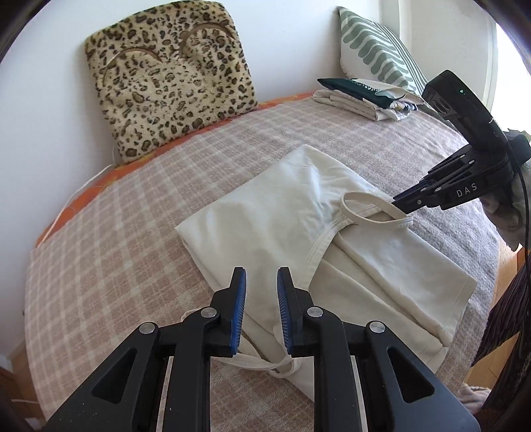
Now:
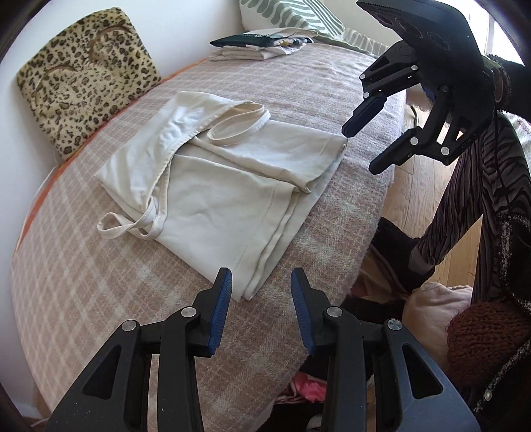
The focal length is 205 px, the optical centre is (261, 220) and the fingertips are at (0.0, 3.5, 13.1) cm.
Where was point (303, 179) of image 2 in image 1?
[449, 337]
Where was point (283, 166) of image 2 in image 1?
[434, 316]
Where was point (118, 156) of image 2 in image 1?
[220, 215]
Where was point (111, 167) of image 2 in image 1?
[208, 230]
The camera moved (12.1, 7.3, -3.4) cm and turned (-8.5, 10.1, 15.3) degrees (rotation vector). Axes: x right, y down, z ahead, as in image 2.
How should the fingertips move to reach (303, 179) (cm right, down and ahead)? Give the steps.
Same point in image 1: (449, 337)
Lens distortion: too large to triangulate
Depth by eye ≈ 17.7 cm
Right of the camera = (x − centre x) × depth / focal length = (303 − 261) × 17.7 / 205 = 3.6 cm
Down from the camera = (y − centre y) × depth / focal length = (179 − 220) × 17.7 / 205 = -3.5 cm
Offset = (right, down, depth) − fingertips = (3.6, -3.5, 17.7) − (0.0, 3.5, 13.1) = (3.6, -7.0, 4.6) cm
Between the fingers? no
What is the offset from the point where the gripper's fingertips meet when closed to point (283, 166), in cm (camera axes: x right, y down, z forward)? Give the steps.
Same point in image 1: (434, 316)
Lens distortion: too large to triangulate
Depth by eye ≈ 19.2 cm
Right of the camera = (x − centre x) × depth / focal length = (283 − 261) × 19.2 / 205 = 2.1 cm
Down from the camera = (y − centre y) × depth / focal length = (166 − 220) × 19.2 / 205 = -5.1 cm
Offset = (right, down, depth) − fingertips = (2.1, -5.1, 19.2) − (0.0, 3.5, 13.1) = (2.1, -8.6, 6.1) cm
Between the fingers? no
